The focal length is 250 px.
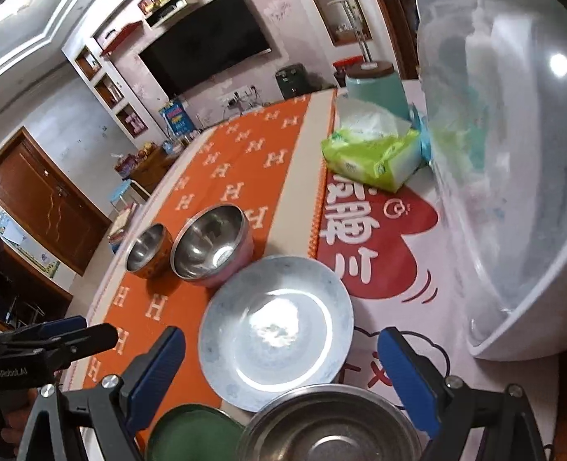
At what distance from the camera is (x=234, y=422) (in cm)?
19.2

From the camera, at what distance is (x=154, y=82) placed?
6.210 feet

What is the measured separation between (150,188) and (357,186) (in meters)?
2.504

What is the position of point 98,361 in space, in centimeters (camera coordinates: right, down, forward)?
(-37.2, 24.8, 34.8)

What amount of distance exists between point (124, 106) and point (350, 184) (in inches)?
107.58

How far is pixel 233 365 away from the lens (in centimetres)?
24.7

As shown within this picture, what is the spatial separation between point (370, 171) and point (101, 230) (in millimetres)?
3768

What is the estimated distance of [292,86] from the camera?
158.1cm

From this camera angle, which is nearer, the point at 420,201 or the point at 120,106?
the point at 420,201

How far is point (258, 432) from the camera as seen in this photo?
0.158 metres

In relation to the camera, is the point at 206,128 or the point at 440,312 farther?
the point at 206,128

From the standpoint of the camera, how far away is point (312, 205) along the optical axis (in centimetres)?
37.6

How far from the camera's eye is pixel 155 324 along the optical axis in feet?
1.145

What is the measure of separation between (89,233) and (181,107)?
219.1 cm

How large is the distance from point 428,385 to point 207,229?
337 millimetres

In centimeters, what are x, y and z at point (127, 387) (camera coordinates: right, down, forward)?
(-5.4, 5.2, 6.1)

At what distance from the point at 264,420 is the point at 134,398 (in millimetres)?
148

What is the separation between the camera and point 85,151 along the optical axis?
2.648 m

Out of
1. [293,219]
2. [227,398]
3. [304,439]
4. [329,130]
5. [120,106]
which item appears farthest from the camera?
[120,106]

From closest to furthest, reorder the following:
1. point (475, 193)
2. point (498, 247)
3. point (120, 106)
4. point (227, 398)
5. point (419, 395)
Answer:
1. point (419, 395)
2. point (498, 247)
3. point (475, 193)
4. point (227, 398)
5. point (120, 106)

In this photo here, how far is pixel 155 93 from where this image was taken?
1.998 m

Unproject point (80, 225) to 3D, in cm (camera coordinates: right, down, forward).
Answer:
(-278.2, -15.9, 263.3)

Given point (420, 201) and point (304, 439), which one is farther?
point (420, 201)
